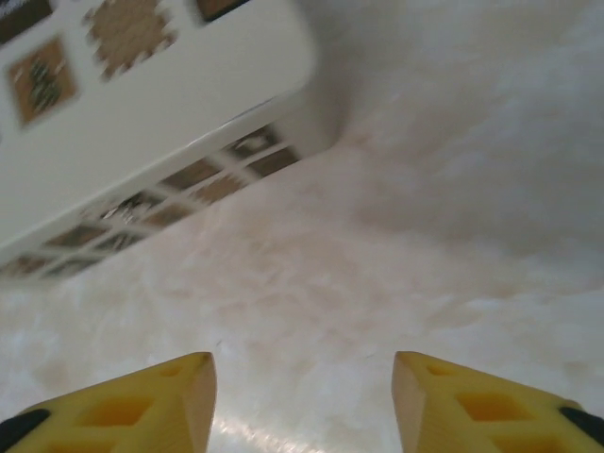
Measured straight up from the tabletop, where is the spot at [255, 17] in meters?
0.086 m
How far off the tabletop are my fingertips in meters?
0.126 m
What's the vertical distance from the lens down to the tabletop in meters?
0.221 m
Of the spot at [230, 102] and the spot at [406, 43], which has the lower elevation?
The spot at [406, 43]
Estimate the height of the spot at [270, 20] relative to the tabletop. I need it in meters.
0.086 m
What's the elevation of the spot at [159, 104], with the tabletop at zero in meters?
0.086 m
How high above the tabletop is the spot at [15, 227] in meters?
0.084 m
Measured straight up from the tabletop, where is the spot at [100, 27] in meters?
0.086 m
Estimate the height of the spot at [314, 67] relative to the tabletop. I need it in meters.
0.083 m
